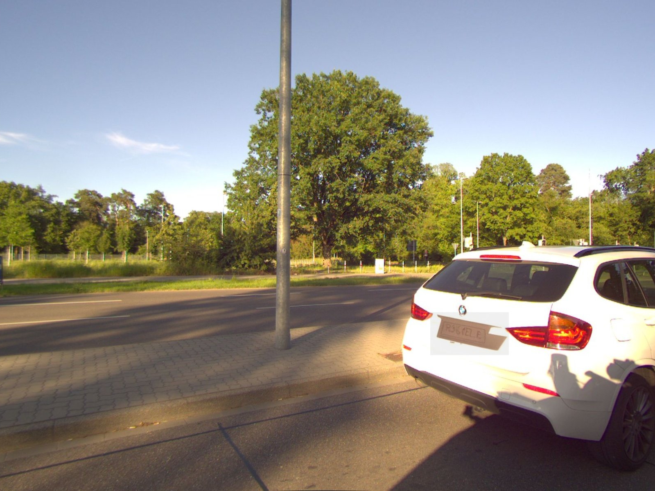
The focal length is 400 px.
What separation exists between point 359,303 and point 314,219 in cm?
3440

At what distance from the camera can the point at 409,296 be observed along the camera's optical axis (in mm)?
3236

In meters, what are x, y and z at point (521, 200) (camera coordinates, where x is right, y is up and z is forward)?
(37.85, 8.41, 79.04)

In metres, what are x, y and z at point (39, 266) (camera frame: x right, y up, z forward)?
(-15.03, -1.08, 20.90)

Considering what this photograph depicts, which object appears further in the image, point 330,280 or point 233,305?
point 330,280

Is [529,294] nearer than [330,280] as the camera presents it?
Yes

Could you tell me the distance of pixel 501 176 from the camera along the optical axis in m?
75.4

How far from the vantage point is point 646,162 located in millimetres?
77482

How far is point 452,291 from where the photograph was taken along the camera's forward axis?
2914 millimetres

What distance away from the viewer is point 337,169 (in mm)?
43859

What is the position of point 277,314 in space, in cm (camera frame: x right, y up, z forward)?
(-109, -145, 875)

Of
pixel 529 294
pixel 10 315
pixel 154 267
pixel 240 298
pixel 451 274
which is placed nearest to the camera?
pixel 529 294

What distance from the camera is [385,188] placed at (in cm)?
4027

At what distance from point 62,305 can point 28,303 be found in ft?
4.07

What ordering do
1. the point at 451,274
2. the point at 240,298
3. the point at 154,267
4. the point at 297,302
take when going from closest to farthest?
the point at 451,274, the point at 297,302, the point at 240,298, the point at 154,267

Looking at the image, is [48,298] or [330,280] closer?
[48,298]

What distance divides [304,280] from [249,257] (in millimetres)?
8064

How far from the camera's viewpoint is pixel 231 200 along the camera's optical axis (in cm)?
3913

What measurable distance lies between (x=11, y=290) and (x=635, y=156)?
97.4 metres

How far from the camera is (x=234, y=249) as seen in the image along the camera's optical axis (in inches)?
1050

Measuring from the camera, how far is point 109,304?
1011cm

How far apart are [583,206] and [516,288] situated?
8360 centimetres

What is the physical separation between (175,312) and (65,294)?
6.20 meters
